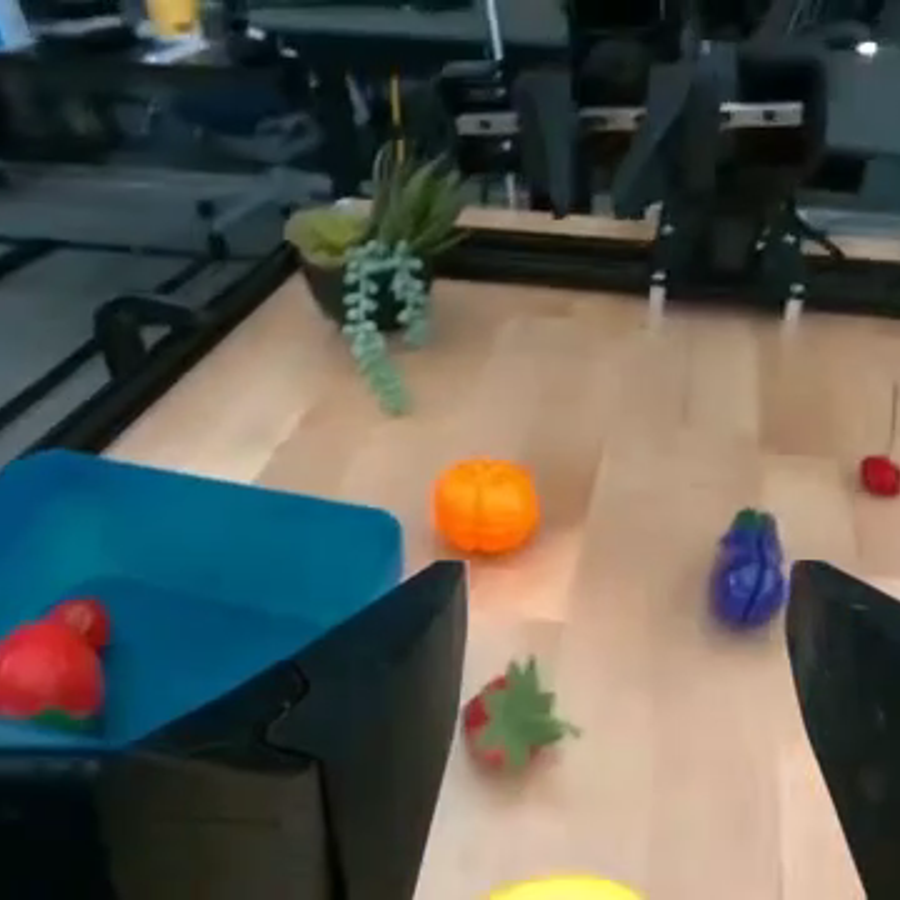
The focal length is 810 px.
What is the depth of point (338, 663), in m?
0.076
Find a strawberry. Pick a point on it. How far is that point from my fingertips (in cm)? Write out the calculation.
Where the fingertips would meet: at (632, 599), depth ≈ 11.0 cm
Strawberry: at (511, 716), depth ≈ 29.6 cm
Ahead = object depth − fingertip depth = 29.6 − 11.0 = 18.6 cm
Right of the fingertips ≈ -2.7 cm
Down from the fingertips ≈ 7.5 cm
Distance = √(ahead² + right² + down²) = √(18.6² + (-2.7)² + 7.5²) = 20.2 cm
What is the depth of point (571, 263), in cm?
66.8
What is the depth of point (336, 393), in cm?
52.6
